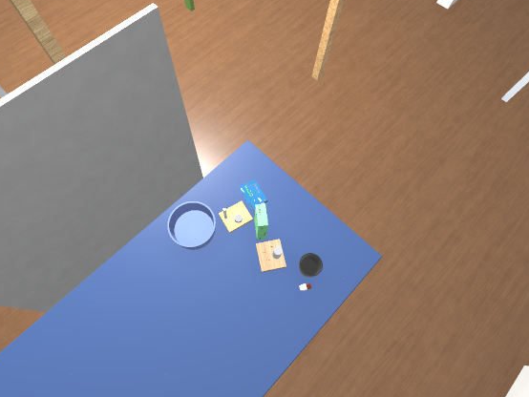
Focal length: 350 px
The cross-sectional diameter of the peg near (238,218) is 0.8 in.
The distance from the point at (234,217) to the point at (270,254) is 5.6 in.
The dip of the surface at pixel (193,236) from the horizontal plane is 0 deg.
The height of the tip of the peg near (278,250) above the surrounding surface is 1.8 in.
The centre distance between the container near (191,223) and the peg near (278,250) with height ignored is 9.2 in.
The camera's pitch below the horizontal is 68 deg.
